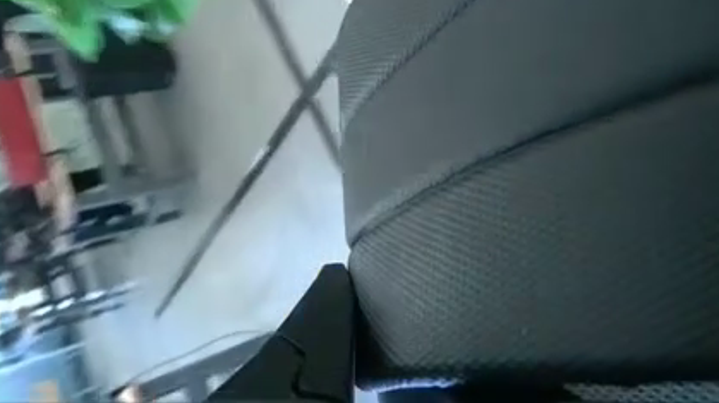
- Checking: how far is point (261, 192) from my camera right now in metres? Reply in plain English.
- Point (261, 192) sits about 3.01 meters away.
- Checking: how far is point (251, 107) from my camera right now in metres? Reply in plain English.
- Point (251, 107) sits about 2.92 meters away.
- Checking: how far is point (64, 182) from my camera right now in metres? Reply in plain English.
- Point (64, 182) sits about 3.21 meters away.
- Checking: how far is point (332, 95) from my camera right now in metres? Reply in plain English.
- Point (332, 95) sits about 2.34 meters away.
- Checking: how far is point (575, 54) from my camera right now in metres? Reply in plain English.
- Point (575, 54) sits about 0.07 meters away.
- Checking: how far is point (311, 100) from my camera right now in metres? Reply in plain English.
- Point (311, 100) sits about 2.47 meters away.
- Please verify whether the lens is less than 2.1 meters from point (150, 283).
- No
